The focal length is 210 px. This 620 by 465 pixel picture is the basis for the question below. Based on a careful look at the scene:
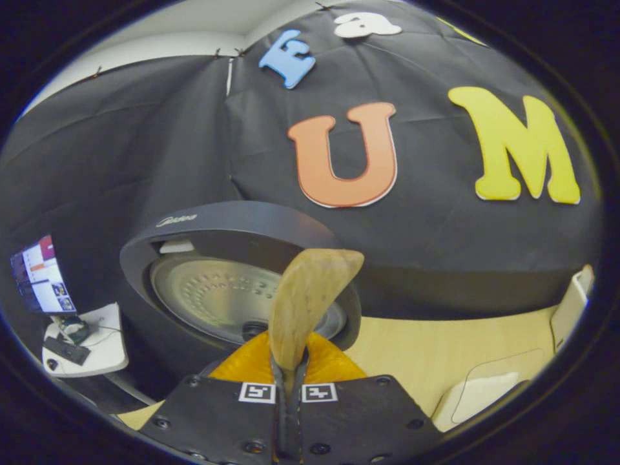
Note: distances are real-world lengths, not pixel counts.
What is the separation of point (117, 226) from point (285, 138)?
83.2 cm

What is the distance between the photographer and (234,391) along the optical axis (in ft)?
0.179

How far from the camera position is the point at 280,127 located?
0.657m

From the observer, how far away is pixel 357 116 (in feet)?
1.623

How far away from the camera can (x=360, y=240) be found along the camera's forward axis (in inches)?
22.31

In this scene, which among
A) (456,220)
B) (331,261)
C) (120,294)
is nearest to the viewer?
(331,261)

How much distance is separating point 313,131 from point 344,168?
0.175 metres

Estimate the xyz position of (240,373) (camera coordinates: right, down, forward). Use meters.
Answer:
(-0.030, 0.074, 0.074)

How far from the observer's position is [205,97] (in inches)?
27.03

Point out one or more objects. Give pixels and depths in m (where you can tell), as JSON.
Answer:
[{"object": "wooden spoon", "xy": [309, 298], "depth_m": 0.088}, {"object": "table", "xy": [444, 349], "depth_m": 0.341}, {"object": "white toaster", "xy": [570, 307]}, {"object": "cream rounded dish", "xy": [476, 393]}]

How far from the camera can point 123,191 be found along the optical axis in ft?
2.176

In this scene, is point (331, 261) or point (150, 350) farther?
point (150, 350)

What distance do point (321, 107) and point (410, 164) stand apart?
1.085 ft

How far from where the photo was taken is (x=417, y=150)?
42.5 cm

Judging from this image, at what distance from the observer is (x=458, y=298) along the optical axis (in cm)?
43.0

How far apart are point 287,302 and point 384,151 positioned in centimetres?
51.2

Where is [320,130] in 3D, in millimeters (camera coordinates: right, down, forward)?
(39, -349, 572)

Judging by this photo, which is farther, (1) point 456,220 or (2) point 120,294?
(2) point 120,294
